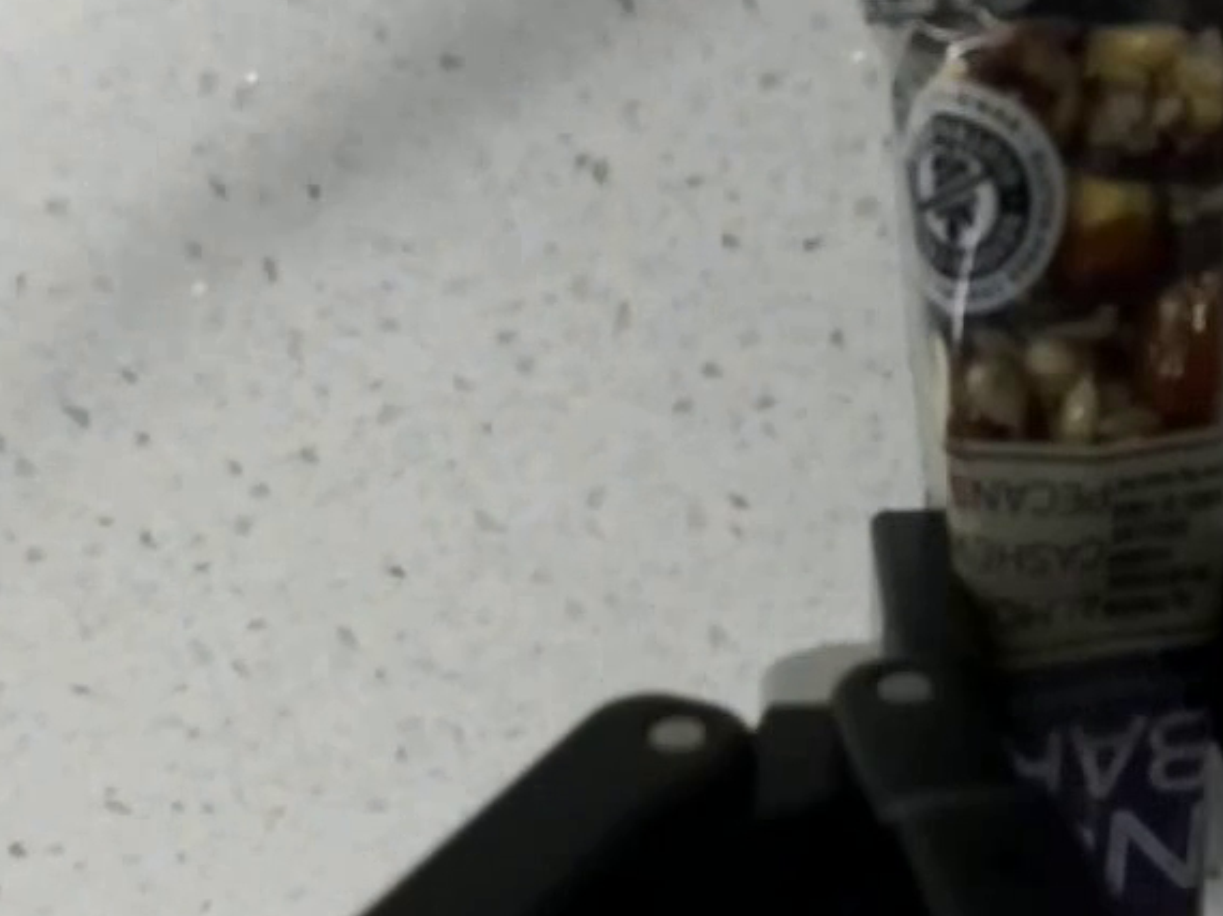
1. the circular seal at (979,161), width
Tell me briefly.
Just about 1.3 cm.
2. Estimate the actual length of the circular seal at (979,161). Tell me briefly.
Somewhere around 1.9 cm.
